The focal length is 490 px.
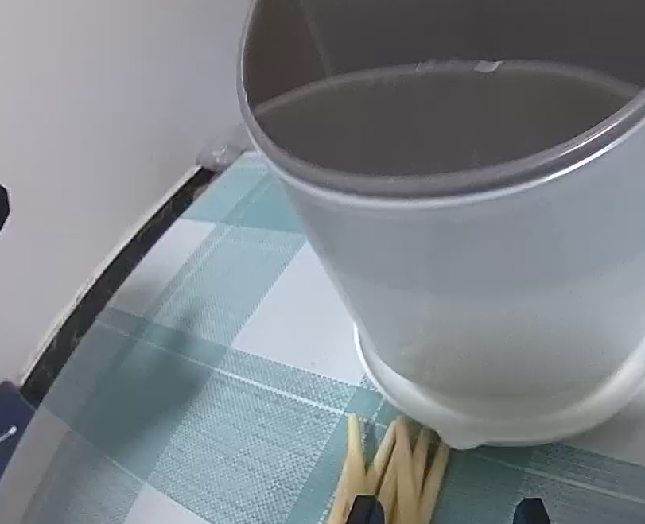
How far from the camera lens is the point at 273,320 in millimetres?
226

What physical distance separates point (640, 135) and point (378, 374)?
12.0cm

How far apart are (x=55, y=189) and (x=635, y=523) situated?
1.134 meters

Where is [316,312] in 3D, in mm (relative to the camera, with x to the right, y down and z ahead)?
(-2, 22, 219)

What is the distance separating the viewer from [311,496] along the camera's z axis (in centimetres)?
15.5

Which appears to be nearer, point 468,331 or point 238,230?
point 468,331

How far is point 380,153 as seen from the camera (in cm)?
10.0

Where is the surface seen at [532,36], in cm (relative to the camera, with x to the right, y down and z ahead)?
(4.9, -6.2, 11.2)

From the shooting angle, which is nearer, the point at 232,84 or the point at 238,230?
the point at 238,230

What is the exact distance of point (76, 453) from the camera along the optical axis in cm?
21.6

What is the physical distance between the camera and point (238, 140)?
1208 millimetres

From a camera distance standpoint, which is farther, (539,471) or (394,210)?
(539,471)

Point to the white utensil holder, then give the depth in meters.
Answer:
(486, 278), 0.092 meters

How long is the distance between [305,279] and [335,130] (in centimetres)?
13.8

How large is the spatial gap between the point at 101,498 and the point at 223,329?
99 millimetres

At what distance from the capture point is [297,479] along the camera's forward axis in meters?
0.163

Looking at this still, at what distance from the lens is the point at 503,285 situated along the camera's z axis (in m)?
0.092

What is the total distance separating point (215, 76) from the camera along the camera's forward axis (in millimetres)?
1240
